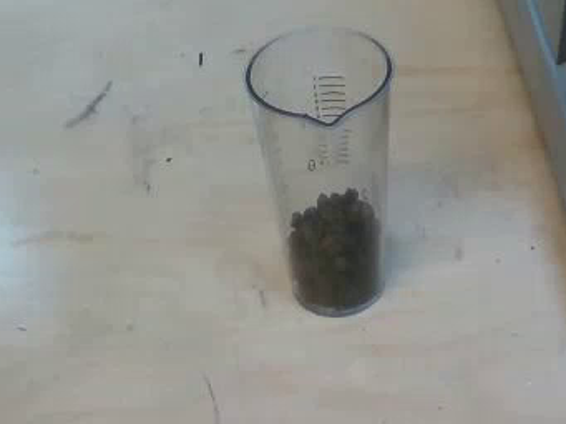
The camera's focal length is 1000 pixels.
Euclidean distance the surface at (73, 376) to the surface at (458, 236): 178 mm.
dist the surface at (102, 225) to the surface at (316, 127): 170 mm.
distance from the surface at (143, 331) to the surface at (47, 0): 268 mm.
